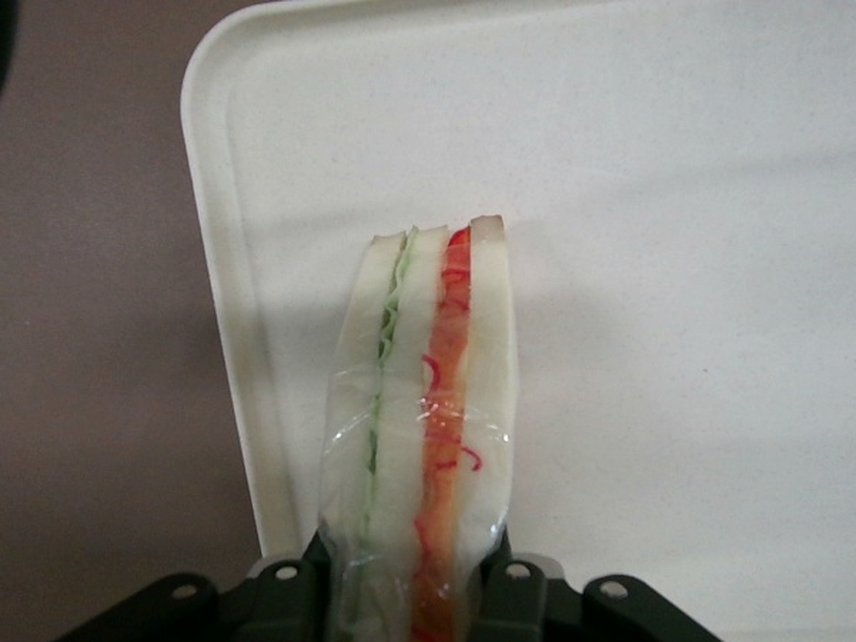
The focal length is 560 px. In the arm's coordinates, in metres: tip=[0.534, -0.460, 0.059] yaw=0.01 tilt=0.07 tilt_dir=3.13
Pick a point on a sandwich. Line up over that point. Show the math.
Sandwich: pixel (420, 471)
Going straight down, the gripper lands at: (419, 527)
Error right in the image ≈ 0.006 m
Error up in the image ≈ 0.030 m
Image right, in the arm's axes = (cos(yaw), sin(yaw)) = (cos(0.01), sin(0.01)) = (1.000, 0.010)
Image up, in the arm's axes = (-sin(yaw), cos(yaw)) = (-0.010, 1.000)
Move = error right × image right + error up × image up = 0.006 × (1.000, 0.010) + 0.030 × (-0.010, 1.000) = (0.006, 0.030) m
Goal = tip + move = (0.534, -0.460) + (0.006, 0.030) = (0.540, -0.430) m
Distance to move = √(0.006² + 0.030²) = 0.031 m
Already lined up (within 0.02 m)? 0.031 ≥ 0.02, so no
